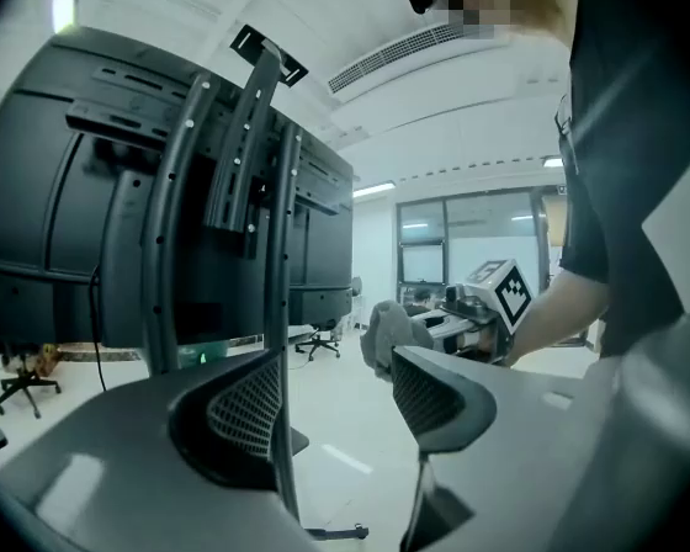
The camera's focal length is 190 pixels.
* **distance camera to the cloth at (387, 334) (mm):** 189
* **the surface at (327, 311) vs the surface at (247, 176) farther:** surface at (327, 311)
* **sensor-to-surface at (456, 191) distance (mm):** 3030
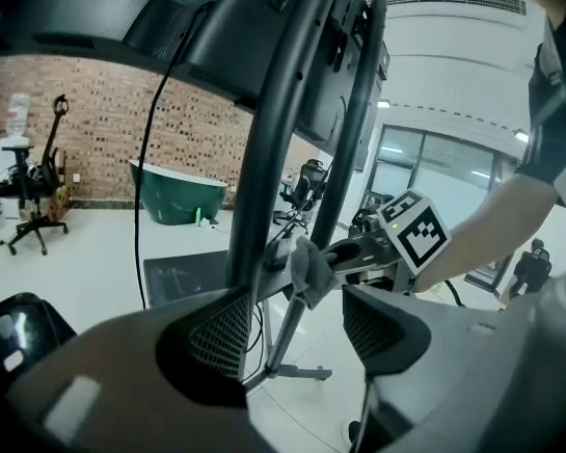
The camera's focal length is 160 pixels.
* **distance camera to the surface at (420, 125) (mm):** 2227
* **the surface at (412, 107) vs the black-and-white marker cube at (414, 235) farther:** surface at (412, 107)
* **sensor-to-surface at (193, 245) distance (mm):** 1532
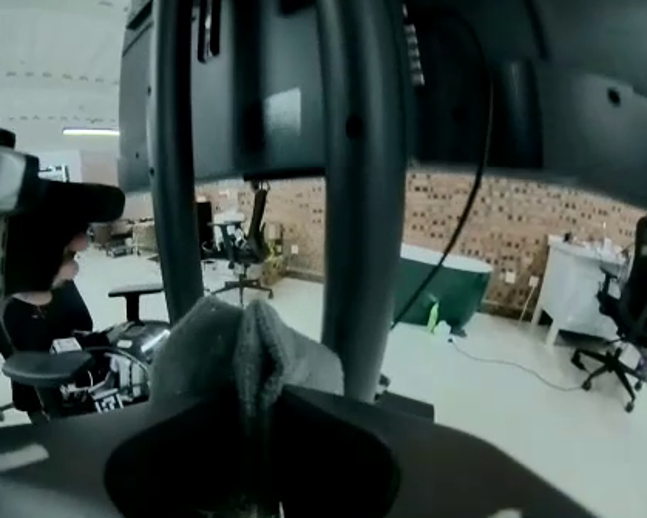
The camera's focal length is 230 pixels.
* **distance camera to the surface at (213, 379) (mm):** 83
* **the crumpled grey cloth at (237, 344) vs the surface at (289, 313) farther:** surface at (289, 313)
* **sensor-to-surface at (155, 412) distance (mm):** 53
